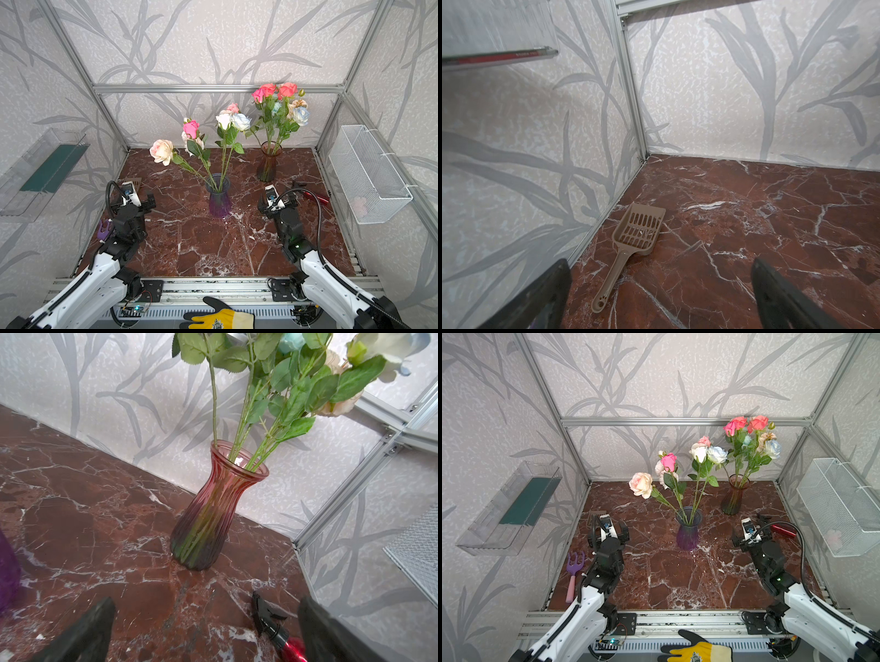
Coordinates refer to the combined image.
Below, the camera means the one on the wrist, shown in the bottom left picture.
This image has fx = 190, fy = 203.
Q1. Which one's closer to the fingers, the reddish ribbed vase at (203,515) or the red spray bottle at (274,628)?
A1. The reddish ribbed vase

